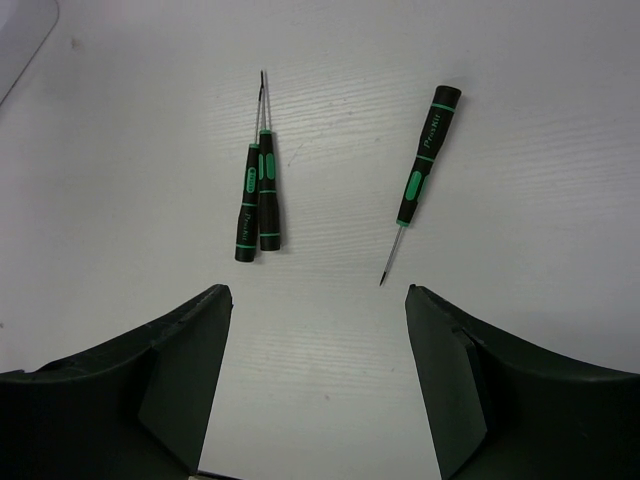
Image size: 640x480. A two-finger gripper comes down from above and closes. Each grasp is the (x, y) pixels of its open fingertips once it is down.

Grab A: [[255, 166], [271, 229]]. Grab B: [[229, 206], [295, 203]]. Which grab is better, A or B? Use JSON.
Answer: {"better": "B", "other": "too_narrow"}

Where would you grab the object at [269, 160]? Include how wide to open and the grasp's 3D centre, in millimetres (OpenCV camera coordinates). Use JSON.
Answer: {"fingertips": [[235, 196], [292, 198]], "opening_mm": 53, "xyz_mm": [-44, -34, 325]}

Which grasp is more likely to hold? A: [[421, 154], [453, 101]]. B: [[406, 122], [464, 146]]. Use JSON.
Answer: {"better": "B", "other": "too_narrow"}

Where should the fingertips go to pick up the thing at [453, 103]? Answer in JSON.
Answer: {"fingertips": [[401, 152], [450, 168]]}

